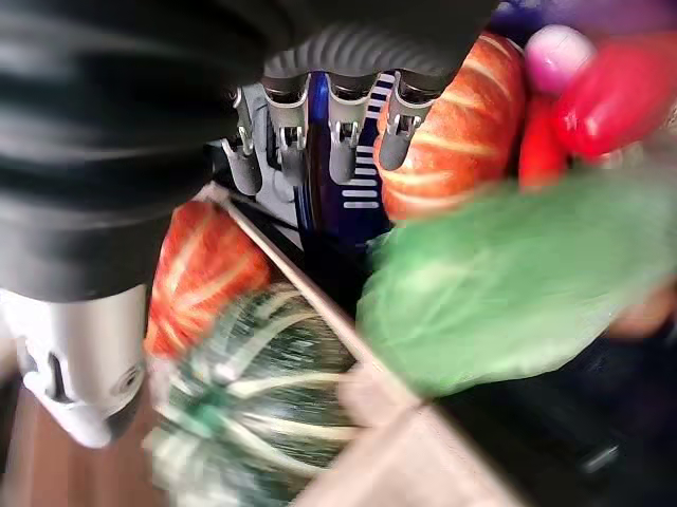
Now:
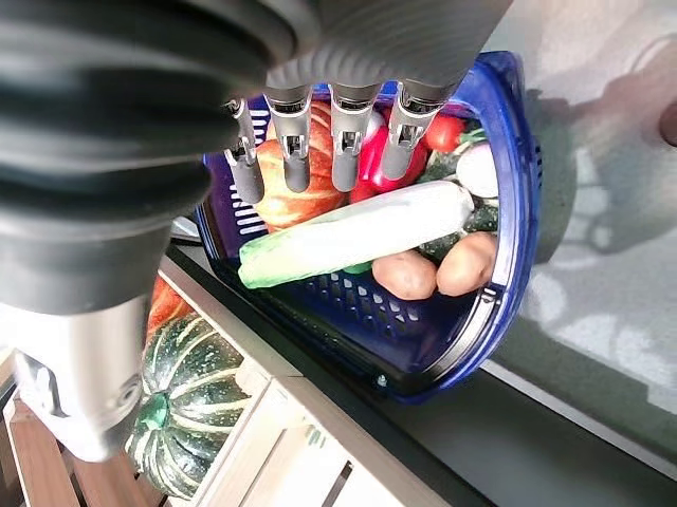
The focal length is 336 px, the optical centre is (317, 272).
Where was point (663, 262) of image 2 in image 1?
out of view
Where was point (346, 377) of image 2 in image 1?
[533, 435]
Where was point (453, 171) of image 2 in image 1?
out of view
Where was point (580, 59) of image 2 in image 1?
out of view
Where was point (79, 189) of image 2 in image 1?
on the gripper
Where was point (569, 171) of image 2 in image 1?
out of view
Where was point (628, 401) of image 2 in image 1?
out of view
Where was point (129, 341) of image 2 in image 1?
on the gripper
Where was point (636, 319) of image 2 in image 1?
out of view
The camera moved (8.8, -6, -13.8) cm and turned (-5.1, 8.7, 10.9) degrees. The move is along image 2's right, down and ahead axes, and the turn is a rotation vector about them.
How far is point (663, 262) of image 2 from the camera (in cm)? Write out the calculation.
In image 1: out of view, so can't triangulate
Depth ≈ 48.5 cm
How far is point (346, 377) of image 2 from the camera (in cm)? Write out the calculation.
In image 1: (533, 435)
Lens distortion: small
Without the rotation = (533, 435) rotated by (5.1, -8.7, -10.9) degrees = (482, 354)
Shift in x = 482 - 346 = 136 px
Pixels from centre = 482 - 317 = 165 px
Depth = (focal length * move right - pixels from centre * move ahead) / shift = (336 * 8.8 - 165 * (-13.8)) / 136 = (2956.8 - (-2277)) / 136 = 5233.8 / 136 = 38.5 cm
